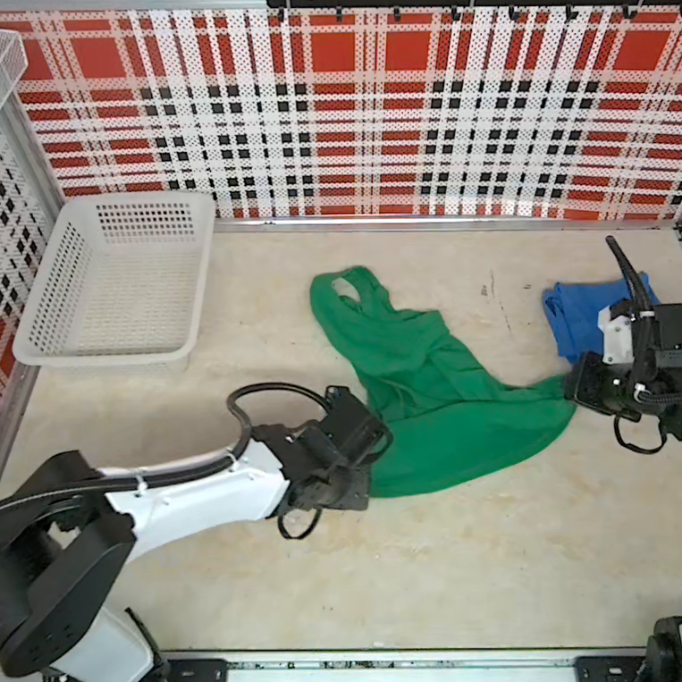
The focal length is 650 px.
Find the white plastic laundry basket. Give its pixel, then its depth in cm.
(120, 280), 115.2 cm
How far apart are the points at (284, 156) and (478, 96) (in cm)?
35.3
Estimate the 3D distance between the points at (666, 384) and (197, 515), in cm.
46.6
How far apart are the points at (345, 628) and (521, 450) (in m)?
0.334
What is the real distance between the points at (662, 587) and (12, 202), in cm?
113.1
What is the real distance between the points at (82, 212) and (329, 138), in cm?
45.0
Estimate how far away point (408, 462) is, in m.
0.948
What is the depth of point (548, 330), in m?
1.083
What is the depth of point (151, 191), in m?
1.233
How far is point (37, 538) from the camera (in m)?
0.481
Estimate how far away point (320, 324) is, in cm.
108.4
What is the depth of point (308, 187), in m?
1.248
